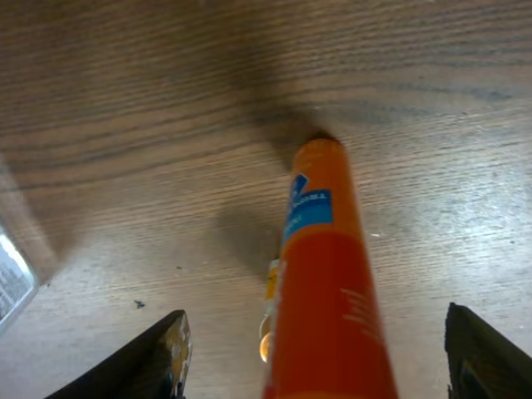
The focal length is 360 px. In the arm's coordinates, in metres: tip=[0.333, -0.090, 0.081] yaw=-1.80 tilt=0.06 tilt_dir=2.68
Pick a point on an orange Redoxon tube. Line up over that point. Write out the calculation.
Orange Redoxon tube: at (320, 256)
Where the gripper would land: (307, 182)
Gap right in the image: about 0.005 m
Gap up in the image: about 0.020 m (measured in the arm's xy plane; from this camera angle, the point appears below the landing spot)
Image right, in the arm's axes = (cos(yaw), sin(yaw)) = (cos(-1.80), sin(-1.80)) = (-0.227, -0.974)
Image up, in the arm's axes = (-sin(yaw), cos(yaw)) = (0.974, -0.227)
Move = gap right * image right + gap up * image up = 0.005 * (-0.227, -0.974) + 0.020 * (0.974, -0.227) = (0.018, -0.009) m
New position = tip + move = (0.333, -0.090) + (0.018, -0.009) = (0.351, -0.099) m
Length of the move = sqrt(0.018^2 + (-0.009)^2) = 0.02012 m
Lined up to begin with (within 0.02 m)? 0.02012 >= 0.02, so no
